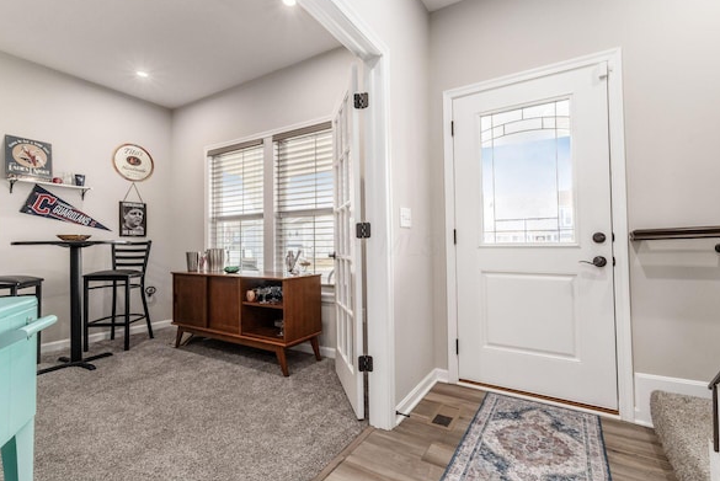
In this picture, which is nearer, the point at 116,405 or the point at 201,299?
the point at 116,405

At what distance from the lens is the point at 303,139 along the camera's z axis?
3.28 m

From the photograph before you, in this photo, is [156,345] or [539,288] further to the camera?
[156,345]

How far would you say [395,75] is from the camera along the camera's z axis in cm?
202

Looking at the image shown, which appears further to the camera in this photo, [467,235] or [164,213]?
[164,213]

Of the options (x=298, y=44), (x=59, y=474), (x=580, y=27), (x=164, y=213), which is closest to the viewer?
(x=59, y=474)

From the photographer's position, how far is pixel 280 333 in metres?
2.82

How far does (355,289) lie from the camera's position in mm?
1951

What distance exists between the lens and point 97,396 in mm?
2230

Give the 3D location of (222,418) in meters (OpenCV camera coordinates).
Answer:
(-0.79, 1.03, 1.93)

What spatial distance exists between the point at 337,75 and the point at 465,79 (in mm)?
1212

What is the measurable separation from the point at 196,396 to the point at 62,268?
7.54 feet

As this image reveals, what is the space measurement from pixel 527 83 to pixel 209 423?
2786mm

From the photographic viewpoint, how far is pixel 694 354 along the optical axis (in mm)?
1732

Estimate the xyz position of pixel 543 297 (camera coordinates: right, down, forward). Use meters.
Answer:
(1.14, 0.35, 2.10)

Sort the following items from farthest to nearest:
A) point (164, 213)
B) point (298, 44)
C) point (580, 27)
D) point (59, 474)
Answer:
point (164, 213) > point (298, 44) > point (580, 27) > point (59, 474)

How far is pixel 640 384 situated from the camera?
6.00 feet

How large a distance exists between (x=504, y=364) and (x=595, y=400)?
504 millimetres

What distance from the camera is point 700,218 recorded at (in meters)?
1.71

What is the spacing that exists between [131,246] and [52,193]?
85cm

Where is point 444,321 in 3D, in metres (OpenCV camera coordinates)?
(0.61, 0.58, 2.40)

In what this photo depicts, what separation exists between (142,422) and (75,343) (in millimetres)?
1455

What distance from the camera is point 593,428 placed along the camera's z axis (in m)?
1.76
